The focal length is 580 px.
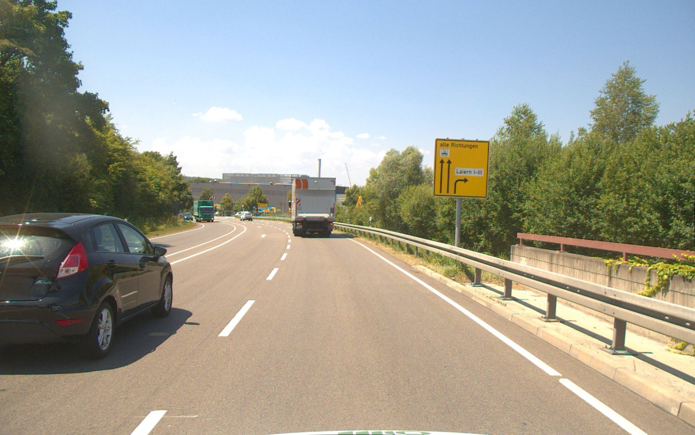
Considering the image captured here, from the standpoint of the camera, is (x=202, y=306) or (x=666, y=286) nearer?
(x=666, y=286)

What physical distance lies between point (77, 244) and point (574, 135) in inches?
1315

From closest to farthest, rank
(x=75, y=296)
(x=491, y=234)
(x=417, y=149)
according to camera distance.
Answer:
(x=75, y=296), (x=491, y=234), (x=417, y=149)

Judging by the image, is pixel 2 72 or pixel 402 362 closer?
pixel 402 362

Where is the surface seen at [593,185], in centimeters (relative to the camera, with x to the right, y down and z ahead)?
(1099, -122, 2668)

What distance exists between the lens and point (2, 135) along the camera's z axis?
23.9m

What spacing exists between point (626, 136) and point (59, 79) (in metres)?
26.3

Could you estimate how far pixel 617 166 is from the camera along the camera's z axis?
21.9 m

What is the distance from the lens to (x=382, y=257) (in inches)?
815

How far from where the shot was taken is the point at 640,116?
29.4m

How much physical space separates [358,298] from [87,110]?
20.2 meters

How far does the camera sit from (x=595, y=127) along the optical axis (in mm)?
29307

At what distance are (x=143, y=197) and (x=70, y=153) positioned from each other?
2847 centimetres

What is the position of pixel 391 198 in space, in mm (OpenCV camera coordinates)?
(4505, -1792, 68582)

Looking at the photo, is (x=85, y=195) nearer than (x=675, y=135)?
No

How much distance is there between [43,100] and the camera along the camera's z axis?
2416 centimetres

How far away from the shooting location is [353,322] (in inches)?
329

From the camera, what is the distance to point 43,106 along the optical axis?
2418 cm

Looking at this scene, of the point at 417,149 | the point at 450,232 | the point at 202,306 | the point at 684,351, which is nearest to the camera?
the point at 684,351

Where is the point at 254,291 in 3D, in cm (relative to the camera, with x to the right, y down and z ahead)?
(-194, 145, 1147)

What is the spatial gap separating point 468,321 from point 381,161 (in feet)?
206

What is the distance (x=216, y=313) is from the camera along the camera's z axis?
894 cm

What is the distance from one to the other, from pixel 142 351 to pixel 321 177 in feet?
97.6
